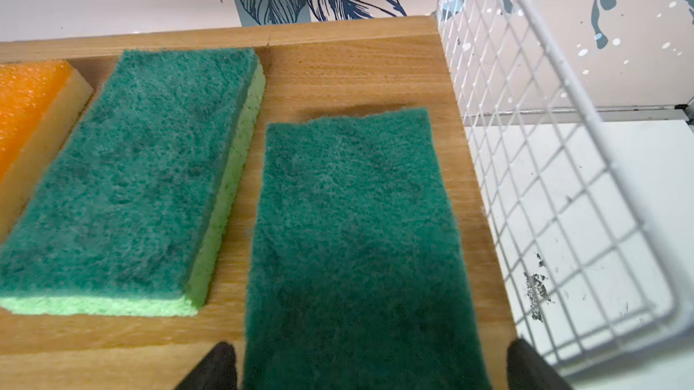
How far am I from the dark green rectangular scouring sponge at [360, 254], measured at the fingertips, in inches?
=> 1.2 in.
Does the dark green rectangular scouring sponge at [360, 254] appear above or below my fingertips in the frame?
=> Above.
